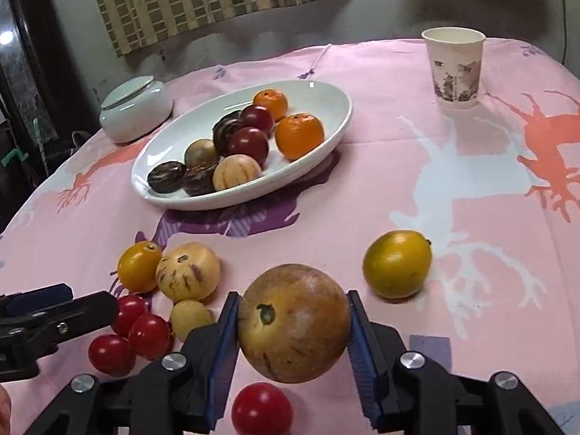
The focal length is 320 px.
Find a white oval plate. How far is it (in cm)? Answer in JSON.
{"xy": [325, 98], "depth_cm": 36.3}
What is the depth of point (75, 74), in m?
1.193
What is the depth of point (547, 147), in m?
0.223
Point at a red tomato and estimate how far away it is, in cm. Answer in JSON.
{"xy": [262, 411], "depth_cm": 13.0}
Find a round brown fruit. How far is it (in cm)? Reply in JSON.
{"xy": [299, 343], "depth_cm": 9.6}
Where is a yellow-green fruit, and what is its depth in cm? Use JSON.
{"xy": [397, 265], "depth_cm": 16.6}
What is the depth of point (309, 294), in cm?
10.2
